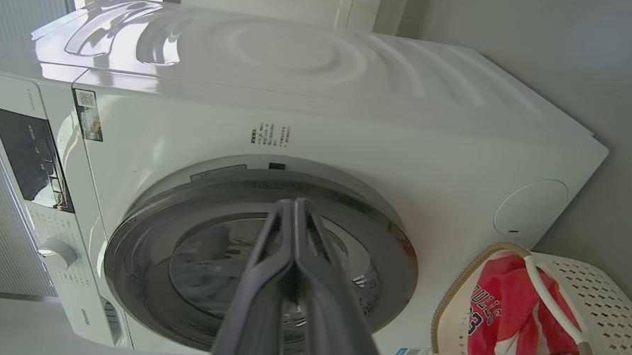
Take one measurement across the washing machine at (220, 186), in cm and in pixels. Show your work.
Actual size ≈ 87.9 cm
Edges: (2, 154), (542, 234)
Size in pixels = √((542 - 2)² + (234 - 154)²) = 546 px
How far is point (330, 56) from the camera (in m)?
0.657
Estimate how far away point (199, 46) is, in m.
0.611
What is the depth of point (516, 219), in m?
0.559
